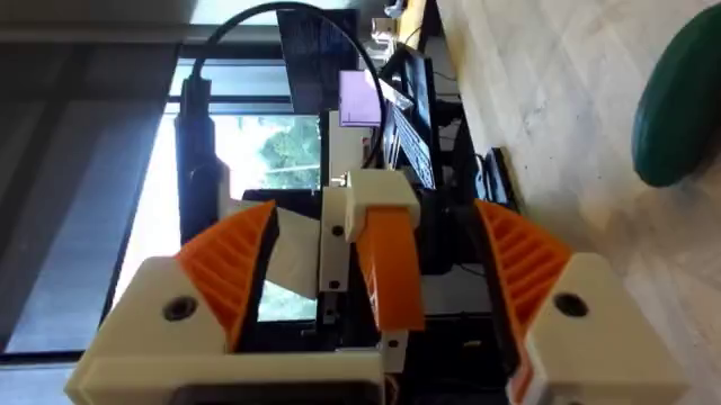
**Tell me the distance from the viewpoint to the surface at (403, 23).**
From where the picture was taken, the surface at (403, 23) is about 147 cm away.

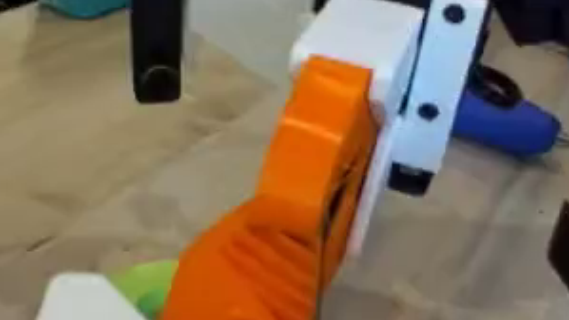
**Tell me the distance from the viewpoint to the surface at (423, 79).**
From where the picture was taken, the surface at (423, 79) is about 25 cm away.

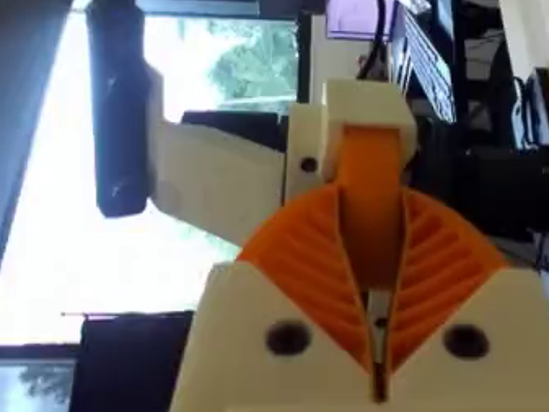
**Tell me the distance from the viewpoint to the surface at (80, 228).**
From where the picture was taken, the surface at (80, 228) is about 250 cm away.

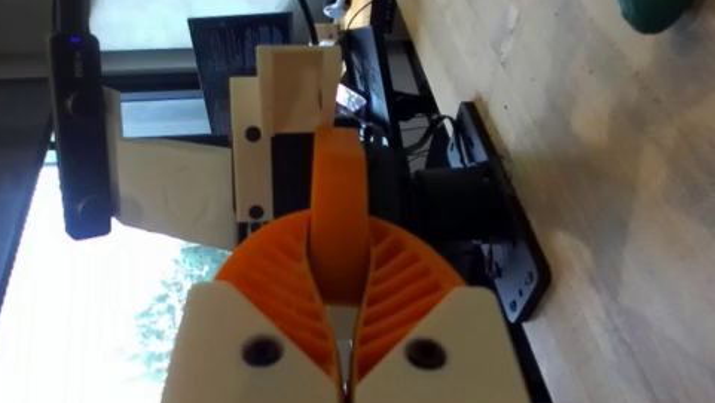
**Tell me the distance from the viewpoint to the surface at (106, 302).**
From where the picture was taken, the surface at (106, 302) is about 235 cm away.

